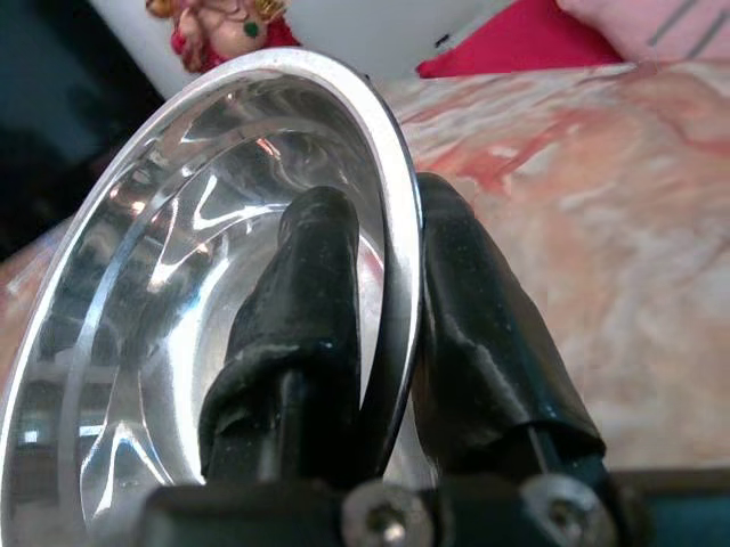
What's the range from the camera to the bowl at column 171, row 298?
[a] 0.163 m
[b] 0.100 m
a
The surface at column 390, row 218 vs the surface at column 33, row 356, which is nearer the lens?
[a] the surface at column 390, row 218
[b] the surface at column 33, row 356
a
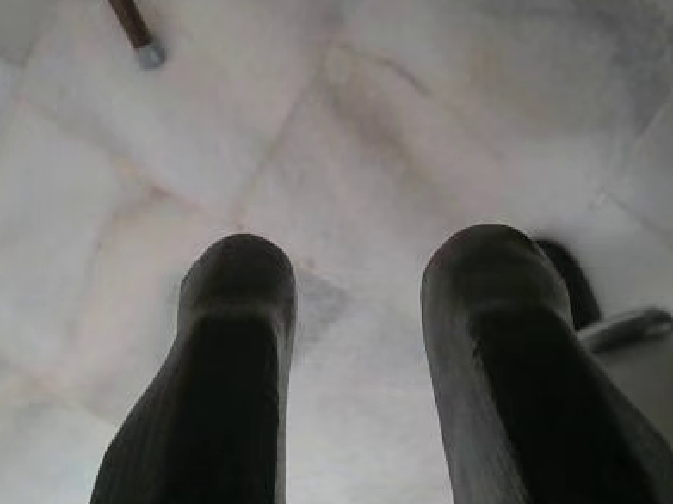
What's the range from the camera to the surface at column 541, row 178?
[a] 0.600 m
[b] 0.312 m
a
